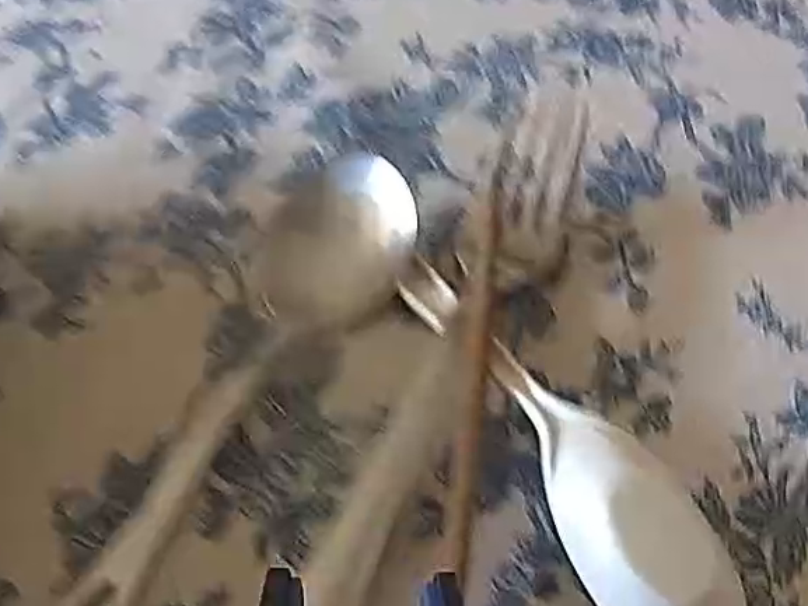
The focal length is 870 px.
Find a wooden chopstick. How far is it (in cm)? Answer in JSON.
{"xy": [478, 237], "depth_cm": 23.2}
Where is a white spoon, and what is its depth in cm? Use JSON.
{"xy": [657, 571], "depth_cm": 16.3}
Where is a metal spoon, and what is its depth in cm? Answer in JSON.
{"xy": [346, 230], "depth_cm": 23.1}
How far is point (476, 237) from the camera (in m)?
0.232
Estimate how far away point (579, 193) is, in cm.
24.2
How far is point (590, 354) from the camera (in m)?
0.210
